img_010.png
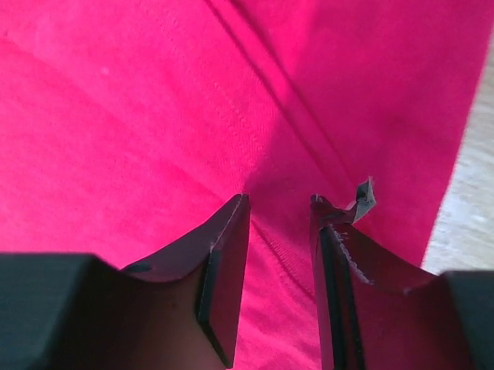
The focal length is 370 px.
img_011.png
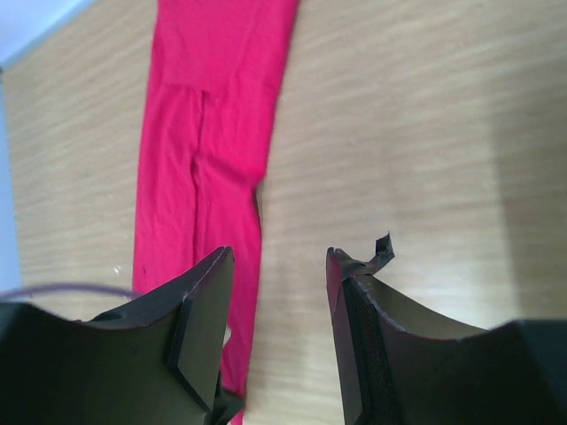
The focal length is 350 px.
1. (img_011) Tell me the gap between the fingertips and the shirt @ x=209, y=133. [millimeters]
316mm.
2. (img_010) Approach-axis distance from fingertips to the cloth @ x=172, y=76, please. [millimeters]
It's 44mm.
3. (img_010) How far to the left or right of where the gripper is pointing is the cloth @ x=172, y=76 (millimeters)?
It comes to 45mm left.
